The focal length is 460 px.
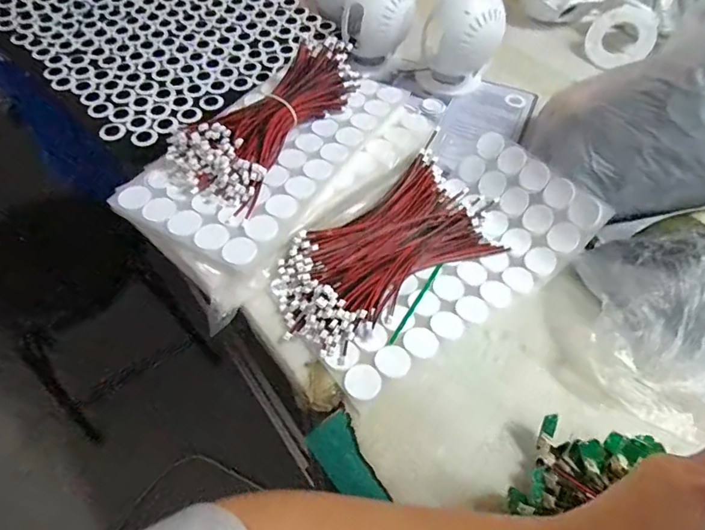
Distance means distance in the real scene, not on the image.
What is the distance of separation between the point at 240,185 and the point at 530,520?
1.114ft

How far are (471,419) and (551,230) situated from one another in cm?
20.5

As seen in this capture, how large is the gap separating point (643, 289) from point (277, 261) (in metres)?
0.315

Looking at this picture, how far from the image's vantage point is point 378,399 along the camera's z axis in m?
0.372

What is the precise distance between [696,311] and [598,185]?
142mm

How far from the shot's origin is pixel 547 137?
482 millimetres

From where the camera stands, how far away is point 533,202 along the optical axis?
1.524ft

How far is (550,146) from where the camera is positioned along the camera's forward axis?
0.474 meters

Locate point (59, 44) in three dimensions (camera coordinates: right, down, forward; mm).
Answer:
(-399, -299, 629)

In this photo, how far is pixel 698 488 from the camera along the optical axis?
0.637 feet

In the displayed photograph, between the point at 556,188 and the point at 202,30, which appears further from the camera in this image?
the point at 202,30

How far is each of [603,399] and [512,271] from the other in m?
0.135

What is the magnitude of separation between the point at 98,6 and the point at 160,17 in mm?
101

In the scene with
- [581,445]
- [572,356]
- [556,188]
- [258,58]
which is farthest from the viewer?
[258,58]

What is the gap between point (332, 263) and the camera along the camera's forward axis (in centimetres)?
43.5

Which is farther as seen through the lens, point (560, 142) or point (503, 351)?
point (560, 142)

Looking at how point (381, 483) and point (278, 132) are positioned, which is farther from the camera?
point (278, 132)

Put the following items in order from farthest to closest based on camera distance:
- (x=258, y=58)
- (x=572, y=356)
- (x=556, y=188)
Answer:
1. (x=258, y=58)
2. (x=556, y=188)
3. (x=572, y=356)

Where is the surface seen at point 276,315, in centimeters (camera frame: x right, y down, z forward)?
(-7.0, 4.6, 42.5)

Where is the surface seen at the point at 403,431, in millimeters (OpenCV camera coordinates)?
(39, 129, 359)

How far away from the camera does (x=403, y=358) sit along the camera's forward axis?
388 millimetres

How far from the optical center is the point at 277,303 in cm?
43.2

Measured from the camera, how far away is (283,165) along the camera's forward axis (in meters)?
0.466
